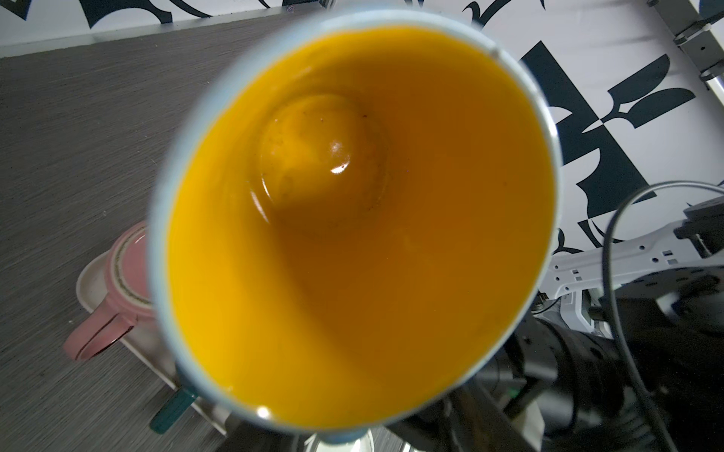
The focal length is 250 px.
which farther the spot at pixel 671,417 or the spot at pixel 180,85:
The spot at pixel 180,85
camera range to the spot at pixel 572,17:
491mm
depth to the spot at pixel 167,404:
223mm
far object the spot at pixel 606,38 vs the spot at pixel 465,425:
The spot at pixel 606,38
